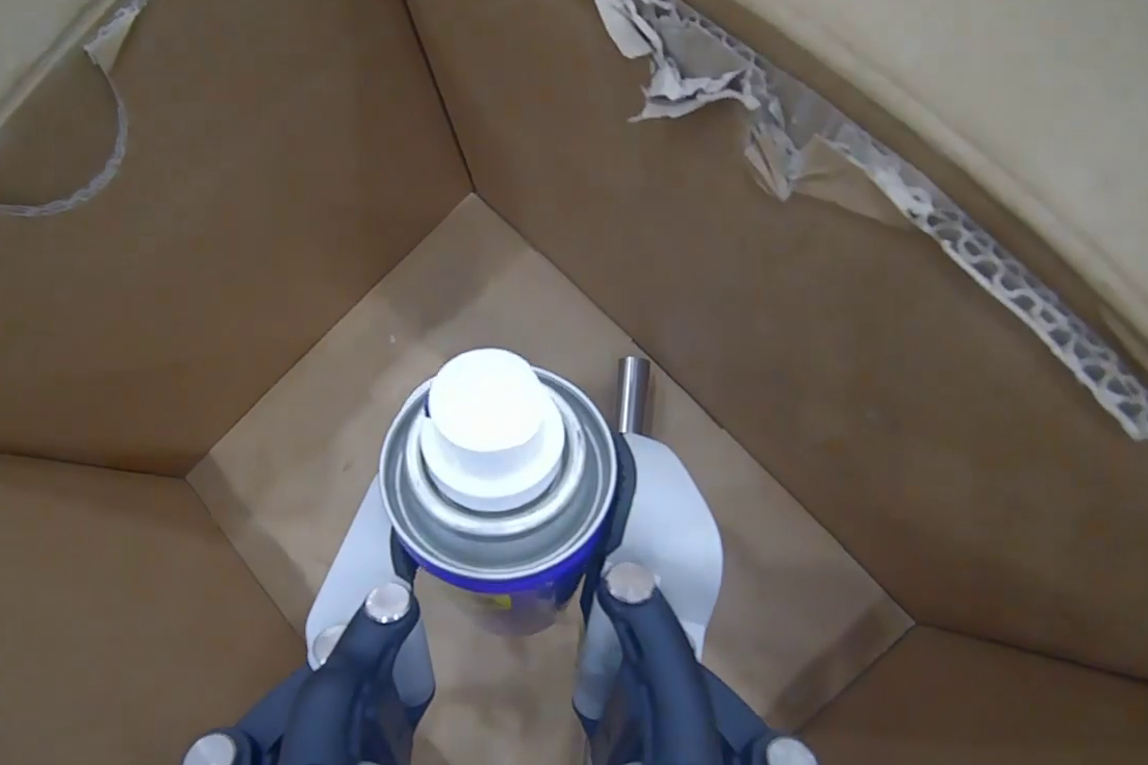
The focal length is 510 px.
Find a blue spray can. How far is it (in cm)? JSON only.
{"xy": [496, 488], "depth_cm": 8.0}
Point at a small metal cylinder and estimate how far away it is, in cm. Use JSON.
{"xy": [634, 394], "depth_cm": 22.0}
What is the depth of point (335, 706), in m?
0.067
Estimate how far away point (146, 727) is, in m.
0.160
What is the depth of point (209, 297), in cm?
19.3
